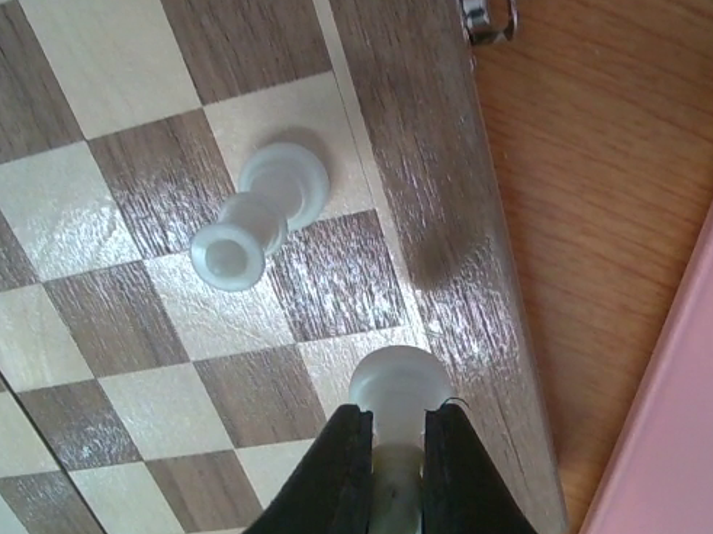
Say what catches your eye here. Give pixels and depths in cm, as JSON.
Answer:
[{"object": "metal clasp", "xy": [487, 5], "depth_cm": 11.2}]

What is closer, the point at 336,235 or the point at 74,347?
the point at 336,235

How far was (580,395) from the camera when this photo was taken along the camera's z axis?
16.7 cm

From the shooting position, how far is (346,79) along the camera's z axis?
0.113 m

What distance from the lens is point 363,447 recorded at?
0.249 ft

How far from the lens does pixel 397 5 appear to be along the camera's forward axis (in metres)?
0.105

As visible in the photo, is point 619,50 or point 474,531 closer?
point 474,531

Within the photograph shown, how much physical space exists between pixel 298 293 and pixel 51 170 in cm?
6.3

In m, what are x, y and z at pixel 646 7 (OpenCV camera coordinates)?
(0.064, -0.057, 0.117)

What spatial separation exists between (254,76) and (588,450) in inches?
5.81

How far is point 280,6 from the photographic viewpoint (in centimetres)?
10.9

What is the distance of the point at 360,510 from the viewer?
0.077 meters

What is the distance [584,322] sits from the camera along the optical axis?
15.6cm

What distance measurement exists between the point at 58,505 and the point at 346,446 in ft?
0.518

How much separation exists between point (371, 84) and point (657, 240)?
8.5 centimetres

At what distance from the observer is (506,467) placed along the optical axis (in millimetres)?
153

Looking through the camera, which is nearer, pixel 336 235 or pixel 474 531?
pixel 474 531

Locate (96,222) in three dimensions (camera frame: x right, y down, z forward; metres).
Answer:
(-0.062, -0.011, 0.139)
